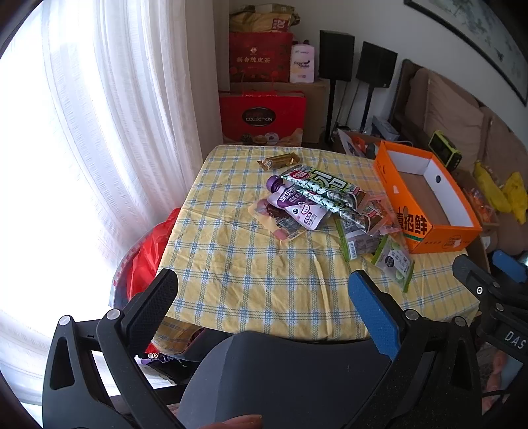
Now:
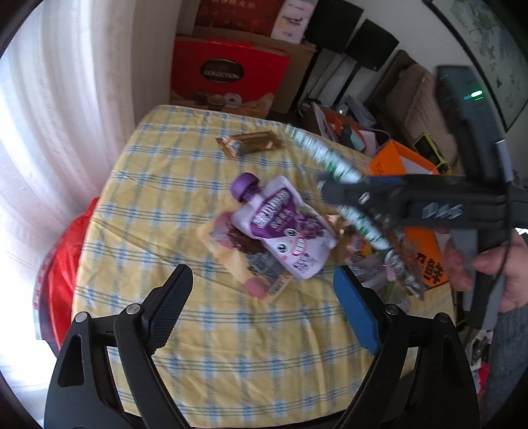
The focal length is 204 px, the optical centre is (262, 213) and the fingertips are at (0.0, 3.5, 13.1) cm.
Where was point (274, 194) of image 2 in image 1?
[292, 185]
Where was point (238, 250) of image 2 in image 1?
[271, 216]
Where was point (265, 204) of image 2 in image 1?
[286, 190]
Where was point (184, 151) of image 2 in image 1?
[238, 170]
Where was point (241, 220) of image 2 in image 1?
[272, 200]
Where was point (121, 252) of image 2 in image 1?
[201, 221]
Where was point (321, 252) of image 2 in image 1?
[320, 211]
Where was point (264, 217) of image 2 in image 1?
[285, 196]
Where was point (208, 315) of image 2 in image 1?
[251, 250]
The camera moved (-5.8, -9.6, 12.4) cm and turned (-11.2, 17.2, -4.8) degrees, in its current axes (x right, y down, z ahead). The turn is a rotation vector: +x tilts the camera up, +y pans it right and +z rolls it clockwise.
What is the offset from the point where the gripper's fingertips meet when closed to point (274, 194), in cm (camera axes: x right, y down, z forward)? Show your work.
Same point in image 1: (292, 185)
Lens distortion: small
With the camera's turn undone = (292, 185) rotated by (11.2, -17.2, 4.8) degrees = (234, 143)
Disparity in y = 143 - 194 = -51 px
Pixels from centre = 143 - 213 = -70 px
Depth = (focal length · move down - pixels from centre · move ahead) / disparity = (204 · (-9.6) - (-70) · 12.4) / (-51) = (-1958.4 - (-868)) / (-51) = -1090.4 / (-51) = 21.4 cm
Right of the camera = (x - centre x) · depth / focal length = (274 - 262) · 21.4 / 204 = 1.3 cm
Down from the camera = (y - centre y) · depth / focal length = (194 - 213) · 21.4 / 204 = -2.0 cm
From the fingertips = (right, down, depth) - fingertips = (1.3, -2.0, 21.4) - (0.0, 3.5, 13.1) = (1.3, -5.5, 8.3) cm
If I closed now, would that point be between the fingertips? no
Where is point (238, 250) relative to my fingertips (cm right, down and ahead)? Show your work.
Same point in image 1: (271, 216)
Lens distortion: small
With the camera's turn undone = (271, 216) rotated by (11.2, -17.2, 4.8) degrees = (210, 173)
Disparity in y = 173 - 250 = -77 px
Pixels from centre = 173 - 213 = -40 px
Depth = (focal length · move down - pixels from centre · move ahead) / disparity = (204 · (-9.6) - (-40) · 12.4) / (-77) = (-1958.4 - (-496)) / (-77) = -1462.4 / (-77) = 19.0 cm
Right of the camera = (x - centre x) · depth / focal length = (238 - 262) · 19.0 / 204 = -2.2 cm
Down from the camera = (y - centre y) · depth / focal length = (250 - 213) · 19.0 / 204 = 3.4 cm
From the fingertips = (right, down, depth) - fingertips = (-2.2, 3.4, 19.0) - (0.0, 3.5, 13.1) = (-2.2, -0.1, 5.9) cm
If I closed now, would that point be between the fingertips? no
